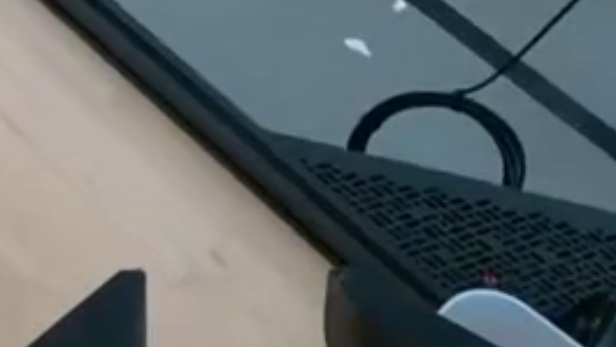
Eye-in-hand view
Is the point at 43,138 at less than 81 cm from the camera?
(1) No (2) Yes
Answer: 2
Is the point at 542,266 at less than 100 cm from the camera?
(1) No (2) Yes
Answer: 2
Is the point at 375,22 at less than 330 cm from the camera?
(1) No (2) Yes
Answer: 2
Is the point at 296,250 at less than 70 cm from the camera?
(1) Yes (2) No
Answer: 1
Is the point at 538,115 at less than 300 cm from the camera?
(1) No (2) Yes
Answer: 2
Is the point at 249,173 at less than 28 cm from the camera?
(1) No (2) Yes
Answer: 1
